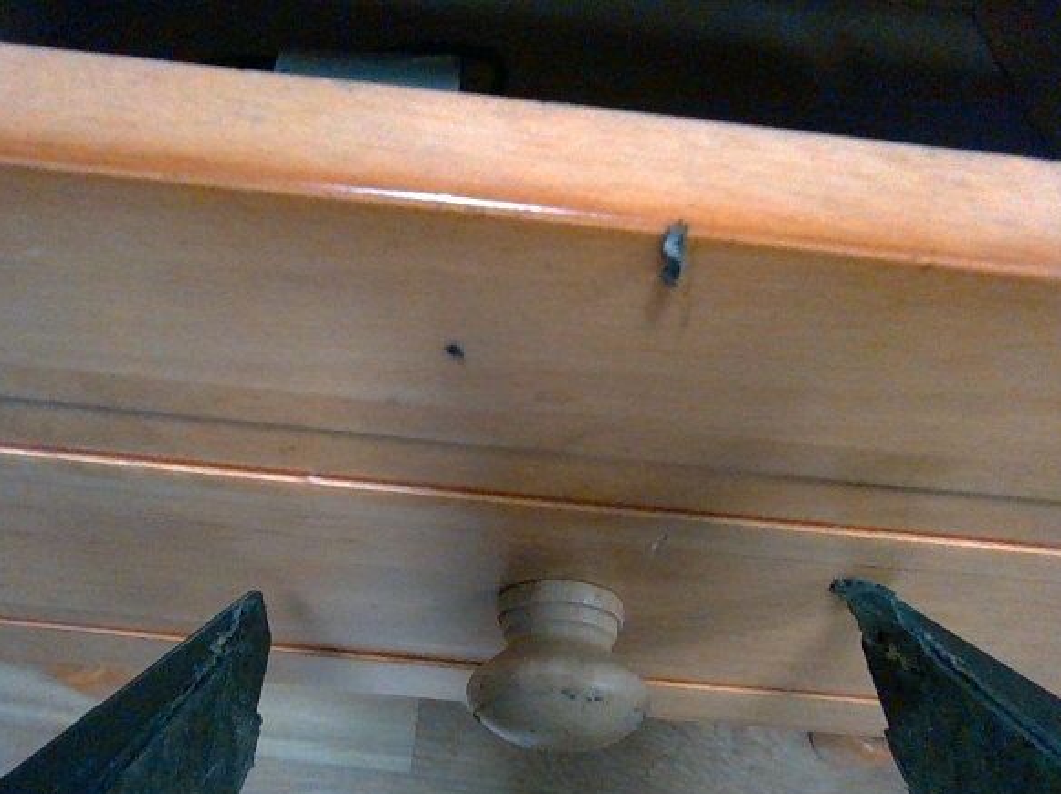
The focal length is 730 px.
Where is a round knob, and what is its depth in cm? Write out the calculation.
Pixel: (561, 668)
Opposite edges: (557, 579), (557, 751)
Span in the image = 751 - 579 = 172 px
True span ~ 2.3 cm
Distance from the camera = focal length * true span / span in the image = 730 * 2.3 / 172 = 9.8 cm
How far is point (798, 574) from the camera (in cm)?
9.7
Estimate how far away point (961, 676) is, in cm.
7.9
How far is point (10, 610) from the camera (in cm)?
13.4
